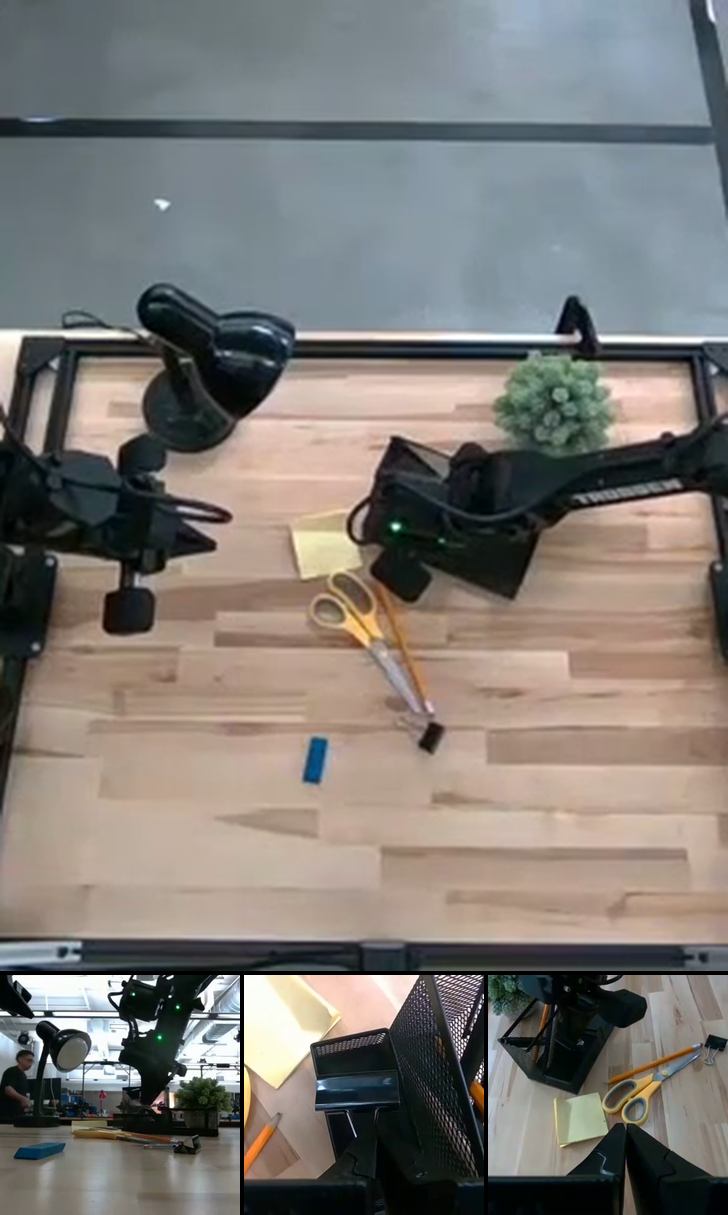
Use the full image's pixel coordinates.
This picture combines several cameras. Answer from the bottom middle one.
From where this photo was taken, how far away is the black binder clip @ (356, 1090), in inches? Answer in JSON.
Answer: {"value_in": 4.8}
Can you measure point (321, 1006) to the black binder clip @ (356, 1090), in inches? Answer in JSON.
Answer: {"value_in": 3.3}
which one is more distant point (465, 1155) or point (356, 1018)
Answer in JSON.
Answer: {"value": "point (356, 1018)"}
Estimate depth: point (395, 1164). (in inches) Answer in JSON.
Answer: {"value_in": 2.7}
